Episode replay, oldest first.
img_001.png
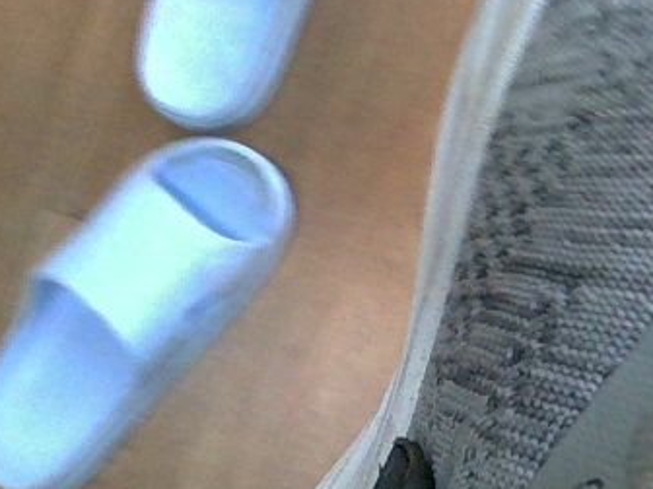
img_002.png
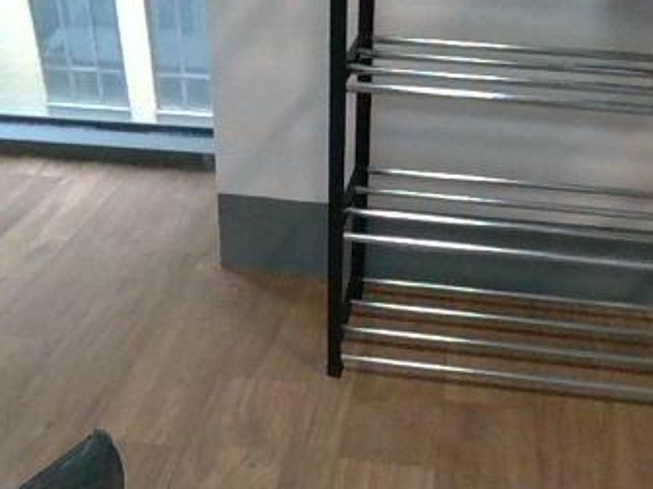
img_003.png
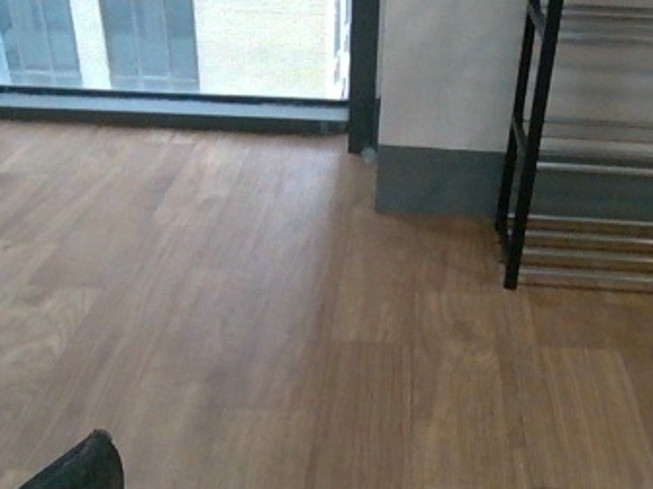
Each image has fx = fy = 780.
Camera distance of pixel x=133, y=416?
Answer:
The camera sees pixel x=133, y=416 at a depth of 84.2 centimetres.
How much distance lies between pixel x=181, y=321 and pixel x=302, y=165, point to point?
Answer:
From pixel x=181, y=321 to pixel x=302, y=165 it is 54.7 centimetres.
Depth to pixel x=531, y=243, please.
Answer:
As far as I can tell, pixel x=531, y=243 is 118.6 centimetres from the camera.
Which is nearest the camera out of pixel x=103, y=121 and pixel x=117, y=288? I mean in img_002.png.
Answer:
Of pixel x=103, y=121 and pixel x=117, y=288, the camera is closer to pixel x=117, y=288.
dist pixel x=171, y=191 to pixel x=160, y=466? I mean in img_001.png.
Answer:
The actual distance between pixel x=171, y=191 and pixel x=160, y=466 is close to 16.2 centimetres.
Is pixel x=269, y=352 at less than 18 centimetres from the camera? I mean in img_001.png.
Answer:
no
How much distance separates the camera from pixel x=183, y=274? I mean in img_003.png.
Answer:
Looking through the camera, pixel x=183, y=274 is about 111.3 centimetres away.
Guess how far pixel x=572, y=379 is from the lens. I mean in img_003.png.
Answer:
Relative to the camera, pixel x=572, y=379 sits at a depth of 88.2 centimetres.
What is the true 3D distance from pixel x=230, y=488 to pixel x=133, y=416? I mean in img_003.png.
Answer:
Measured point to point, pixel x=230, y=488 and pixel x=133, y=416 are 15.9 centimetres apart.
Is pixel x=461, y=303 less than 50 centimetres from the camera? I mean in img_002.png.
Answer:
no
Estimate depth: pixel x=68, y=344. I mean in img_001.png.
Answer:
Pixel x=68, y=344 lies at roughly 42.9 centimetres from the camera.
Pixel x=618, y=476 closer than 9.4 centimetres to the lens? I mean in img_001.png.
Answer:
yes
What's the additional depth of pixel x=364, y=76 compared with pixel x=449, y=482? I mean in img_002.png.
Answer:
Relative to pixel x=449, y=482, pixel x=364, y=76 is further back by 16.3 centimetres.
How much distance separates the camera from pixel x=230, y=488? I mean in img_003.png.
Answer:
Pixel x=230, y=488 appears at a camera distance of 74.6 centimetres.
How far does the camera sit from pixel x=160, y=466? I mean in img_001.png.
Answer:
The estimated depth of pixel x=160, y=466 from the camera is 45.2 centimetres.
